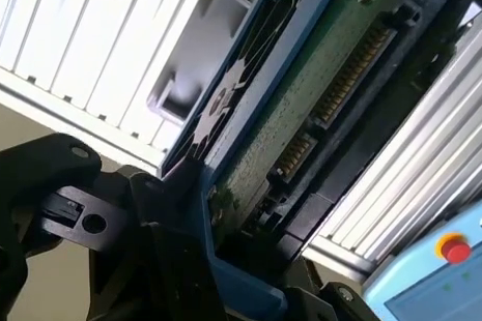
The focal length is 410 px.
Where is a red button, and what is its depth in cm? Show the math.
Pixel: (456, 251)
Edge pixels: (446, 259), (464, 242)
Apparent span = sqrt((464 - 446)^2 + (259 - 242)^2) = 25 px
Real span ≈ 2.8 cm
Distance = focal length * real span / apparent span = 410 * 2.8 / 25 = 45.9 cm
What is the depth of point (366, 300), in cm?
52.7
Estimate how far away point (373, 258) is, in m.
0.55
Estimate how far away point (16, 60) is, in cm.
41.5
